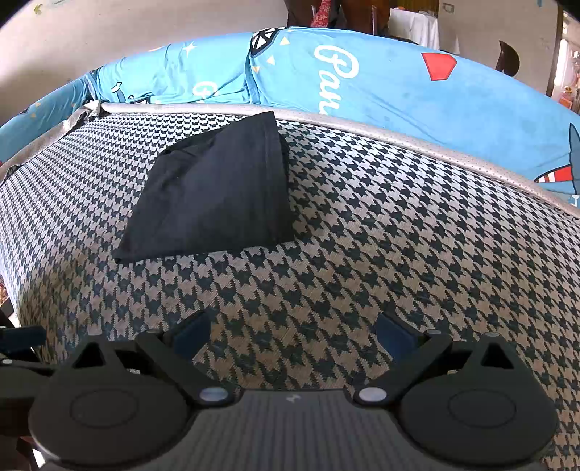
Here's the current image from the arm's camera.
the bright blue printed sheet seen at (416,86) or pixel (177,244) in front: pixel (177,244)
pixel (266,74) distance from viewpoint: 42.2 cm
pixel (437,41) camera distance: 112.4 cm
